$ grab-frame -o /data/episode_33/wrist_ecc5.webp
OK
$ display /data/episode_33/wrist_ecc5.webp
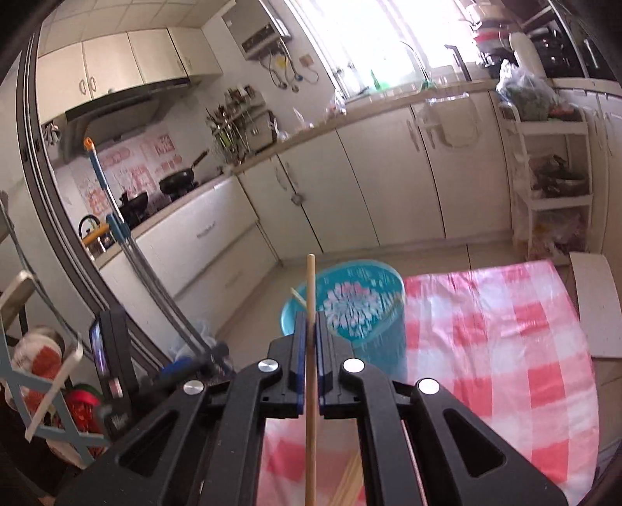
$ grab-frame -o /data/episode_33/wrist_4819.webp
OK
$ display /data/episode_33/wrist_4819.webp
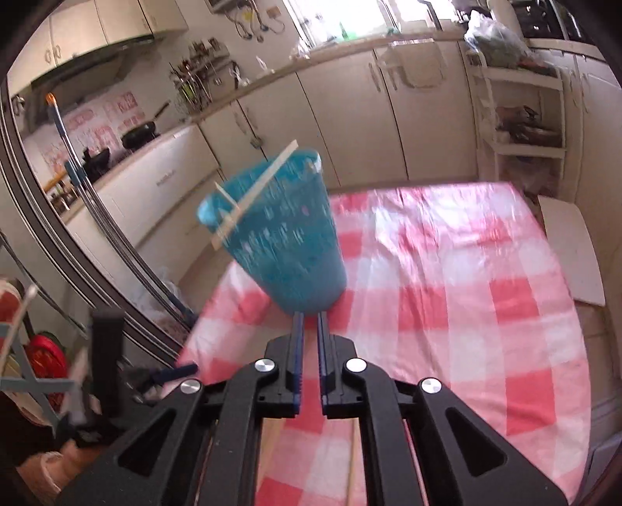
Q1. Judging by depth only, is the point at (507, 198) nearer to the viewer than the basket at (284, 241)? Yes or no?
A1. no

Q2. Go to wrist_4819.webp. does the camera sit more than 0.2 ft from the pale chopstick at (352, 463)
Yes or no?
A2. yes

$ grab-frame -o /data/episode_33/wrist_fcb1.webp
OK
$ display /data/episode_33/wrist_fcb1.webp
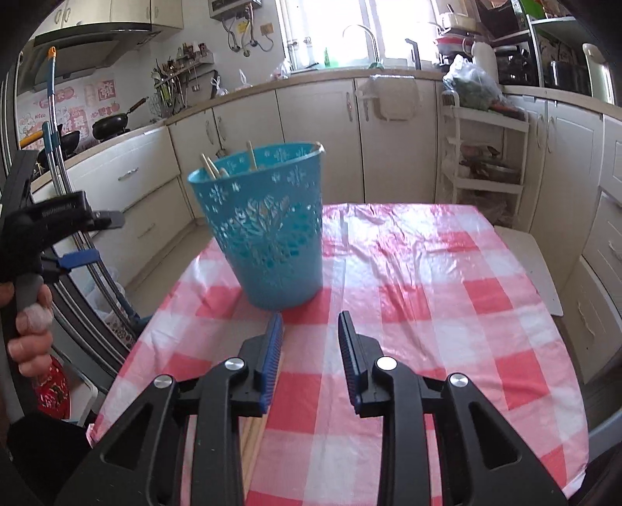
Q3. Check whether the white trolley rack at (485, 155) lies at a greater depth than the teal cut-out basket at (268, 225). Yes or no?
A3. yes

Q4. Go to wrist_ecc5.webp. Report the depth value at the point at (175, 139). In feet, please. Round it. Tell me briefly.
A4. 5 ft.

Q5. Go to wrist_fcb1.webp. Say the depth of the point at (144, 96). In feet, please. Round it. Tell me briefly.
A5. 4 ft.

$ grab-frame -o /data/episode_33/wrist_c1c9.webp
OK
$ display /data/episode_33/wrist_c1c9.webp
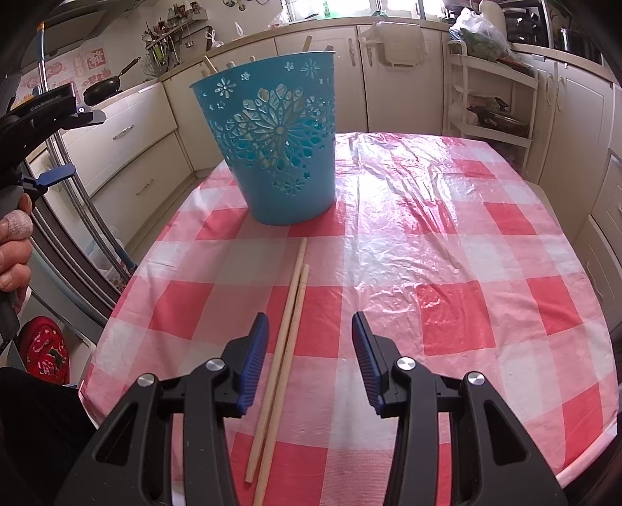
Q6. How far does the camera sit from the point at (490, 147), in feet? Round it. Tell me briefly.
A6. It's 1 ft away.

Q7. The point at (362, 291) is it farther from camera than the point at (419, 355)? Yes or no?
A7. yes

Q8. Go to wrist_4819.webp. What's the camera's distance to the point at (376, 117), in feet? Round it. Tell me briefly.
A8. Close to 3 ft.

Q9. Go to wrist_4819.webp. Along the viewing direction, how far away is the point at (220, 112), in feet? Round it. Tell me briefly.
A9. That's 4 ft.

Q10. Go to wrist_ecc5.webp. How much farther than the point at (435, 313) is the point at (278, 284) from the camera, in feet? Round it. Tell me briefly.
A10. I'd say 4 ft.

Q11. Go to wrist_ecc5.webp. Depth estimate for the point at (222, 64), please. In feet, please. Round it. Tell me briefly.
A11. The camera is 5 ft from the point at (222, 64).

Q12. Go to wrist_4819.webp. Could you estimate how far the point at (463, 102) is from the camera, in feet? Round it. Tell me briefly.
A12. Roughly 2 ft from the viewpoint.

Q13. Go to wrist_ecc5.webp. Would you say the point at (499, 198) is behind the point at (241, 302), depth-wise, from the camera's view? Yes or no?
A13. no

